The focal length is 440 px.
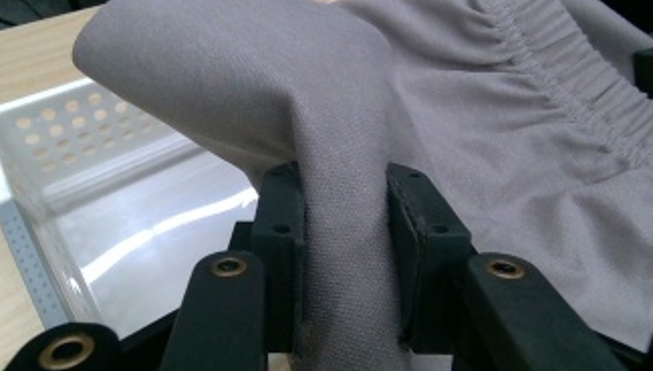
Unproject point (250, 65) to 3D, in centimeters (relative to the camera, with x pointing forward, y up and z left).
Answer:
(10.1, 2.8, 1.8)

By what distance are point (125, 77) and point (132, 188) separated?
0.750 feet

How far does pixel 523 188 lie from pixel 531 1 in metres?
0.081

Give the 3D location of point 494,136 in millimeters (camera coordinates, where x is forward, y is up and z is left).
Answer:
(174, 19, -66)

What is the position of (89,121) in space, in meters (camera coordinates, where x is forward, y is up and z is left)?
(0.293, 0.044, 0.164)

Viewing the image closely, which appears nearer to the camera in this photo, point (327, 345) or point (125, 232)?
point (327, 345)

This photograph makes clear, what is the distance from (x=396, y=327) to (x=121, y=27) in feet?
0.348

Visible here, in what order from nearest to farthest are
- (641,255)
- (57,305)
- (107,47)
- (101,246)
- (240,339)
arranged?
(240,339), (107,47), (641,255), (57,305), (101,246)

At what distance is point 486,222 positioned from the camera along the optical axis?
156 millimetres

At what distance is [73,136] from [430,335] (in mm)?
294

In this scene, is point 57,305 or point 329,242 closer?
point 329,242

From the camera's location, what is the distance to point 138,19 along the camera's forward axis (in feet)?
0.383

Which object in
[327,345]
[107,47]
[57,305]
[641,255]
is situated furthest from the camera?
[57,305]

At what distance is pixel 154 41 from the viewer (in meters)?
0.111

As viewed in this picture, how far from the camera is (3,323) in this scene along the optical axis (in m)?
0.263

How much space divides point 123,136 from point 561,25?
0.287 metres

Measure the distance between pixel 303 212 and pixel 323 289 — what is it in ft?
0.052

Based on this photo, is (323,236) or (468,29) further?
(468,29)

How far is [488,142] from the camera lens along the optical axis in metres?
0.173

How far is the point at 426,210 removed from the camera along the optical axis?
0.084 metres

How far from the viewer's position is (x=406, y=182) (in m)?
0.096

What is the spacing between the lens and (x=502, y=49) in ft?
0.585

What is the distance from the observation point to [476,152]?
0.171m
